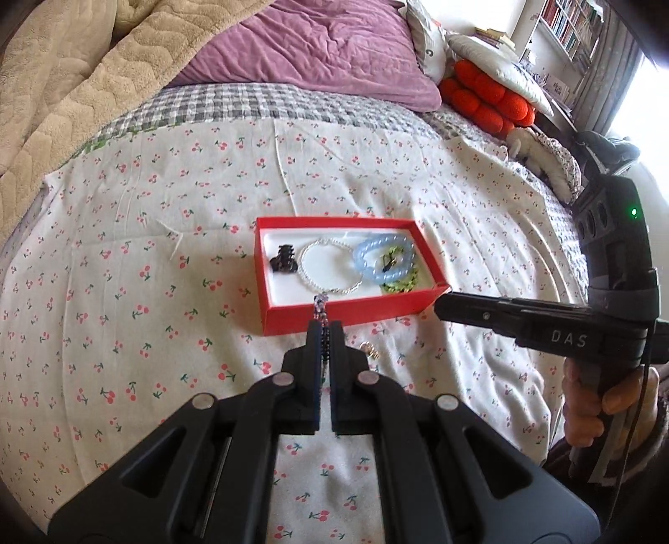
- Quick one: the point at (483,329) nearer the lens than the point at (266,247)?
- no
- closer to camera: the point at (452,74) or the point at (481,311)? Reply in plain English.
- The point at (481,311) is closest.
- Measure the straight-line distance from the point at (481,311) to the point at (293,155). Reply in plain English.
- The distance is about 13.2 inches.
